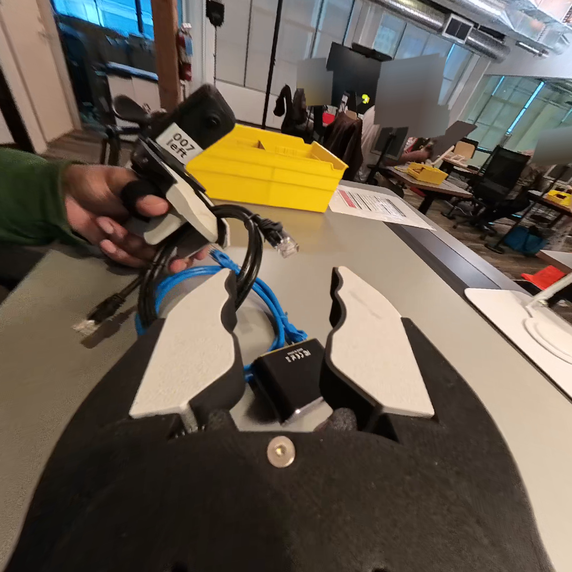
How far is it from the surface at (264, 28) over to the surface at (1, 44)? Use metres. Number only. 4.46
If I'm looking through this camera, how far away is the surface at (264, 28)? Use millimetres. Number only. 4668
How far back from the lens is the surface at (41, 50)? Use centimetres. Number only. 251
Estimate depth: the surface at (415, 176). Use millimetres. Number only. 2232
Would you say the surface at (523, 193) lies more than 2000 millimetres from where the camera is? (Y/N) Y.
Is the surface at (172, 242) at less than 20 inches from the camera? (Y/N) Y.
